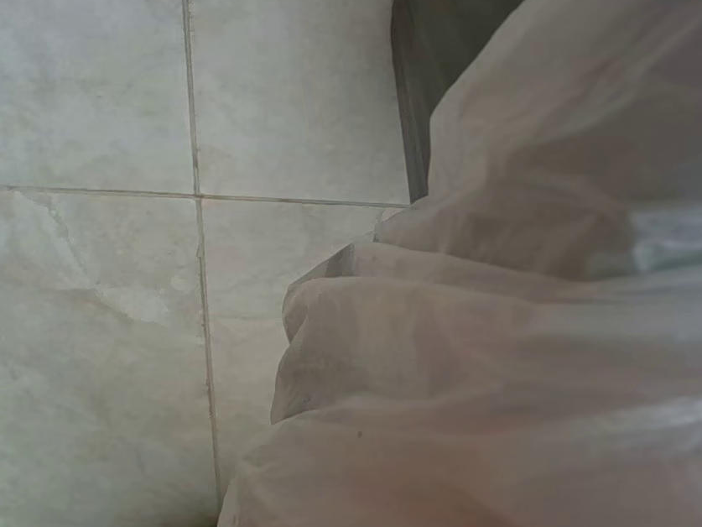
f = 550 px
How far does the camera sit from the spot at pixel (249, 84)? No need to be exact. 298 millimetres
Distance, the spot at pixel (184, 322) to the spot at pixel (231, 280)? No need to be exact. 52 millimetres
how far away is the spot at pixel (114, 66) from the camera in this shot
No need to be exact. 286 millimetres
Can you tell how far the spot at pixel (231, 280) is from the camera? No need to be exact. 374 millimetres
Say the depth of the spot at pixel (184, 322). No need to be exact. 391 millimetres
